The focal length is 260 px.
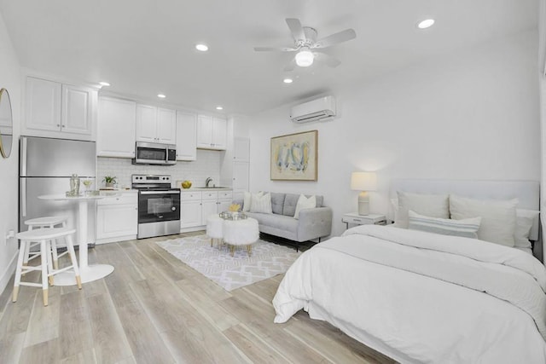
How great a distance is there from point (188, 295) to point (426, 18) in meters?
3.40

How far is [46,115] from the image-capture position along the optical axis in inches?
147

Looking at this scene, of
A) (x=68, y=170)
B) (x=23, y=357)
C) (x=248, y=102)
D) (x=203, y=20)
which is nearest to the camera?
(x=23, y=357)

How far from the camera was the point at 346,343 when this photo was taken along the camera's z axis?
1822 mm

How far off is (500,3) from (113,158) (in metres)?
5.72

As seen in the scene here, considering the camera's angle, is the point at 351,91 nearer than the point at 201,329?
No

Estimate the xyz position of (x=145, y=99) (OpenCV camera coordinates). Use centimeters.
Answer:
(-240, -156, 485)

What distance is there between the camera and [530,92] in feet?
8.22

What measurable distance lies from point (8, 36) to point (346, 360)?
4313 millimetres

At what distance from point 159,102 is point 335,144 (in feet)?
11.4

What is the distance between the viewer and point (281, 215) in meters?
4.77

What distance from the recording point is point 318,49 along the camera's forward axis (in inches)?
111

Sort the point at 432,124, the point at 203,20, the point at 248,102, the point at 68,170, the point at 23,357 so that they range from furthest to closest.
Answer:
the point at 248,102 > the point at 68,170 > the point at 432,124 > the point at 203,20 > the point at 23,357

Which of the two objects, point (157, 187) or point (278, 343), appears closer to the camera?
point (278, 343)

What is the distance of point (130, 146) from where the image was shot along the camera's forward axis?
471cm

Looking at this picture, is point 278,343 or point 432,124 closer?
point 278,343

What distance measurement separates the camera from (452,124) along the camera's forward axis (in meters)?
2.98

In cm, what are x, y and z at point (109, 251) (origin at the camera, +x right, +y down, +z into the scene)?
(-248, 105, 391)

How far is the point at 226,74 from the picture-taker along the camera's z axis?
12.0 feet

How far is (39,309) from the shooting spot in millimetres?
2211

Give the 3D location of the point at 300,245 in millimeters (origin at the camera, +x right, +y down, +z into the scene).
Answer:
(475, 1081, 4414)

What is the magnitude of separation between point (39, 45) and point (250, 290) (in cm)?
359

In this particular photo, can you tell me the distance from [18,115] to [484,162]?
569cm
